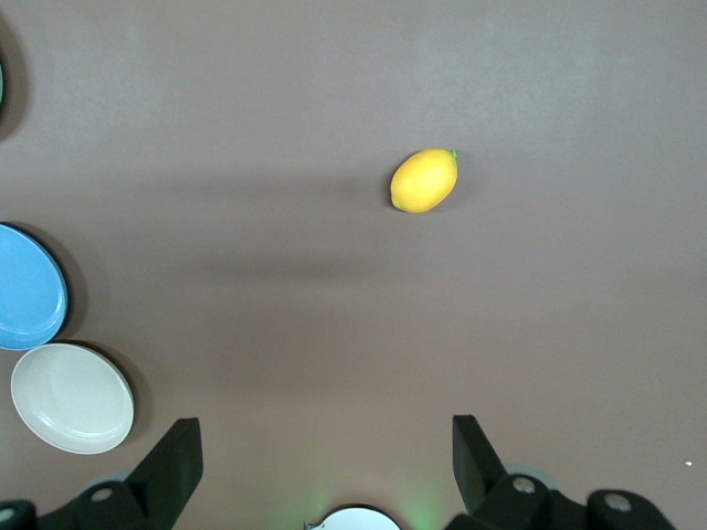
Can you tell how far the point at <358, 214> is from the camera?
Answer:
I'd say 54 cm.
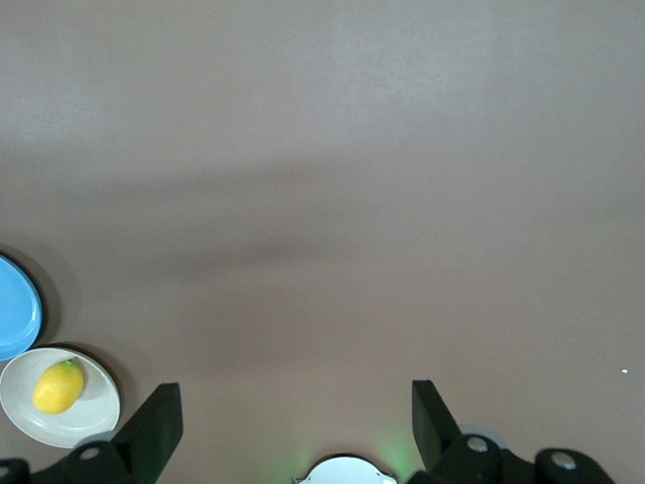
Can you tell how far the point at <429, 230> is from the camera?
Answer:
I'd say 55 cm.
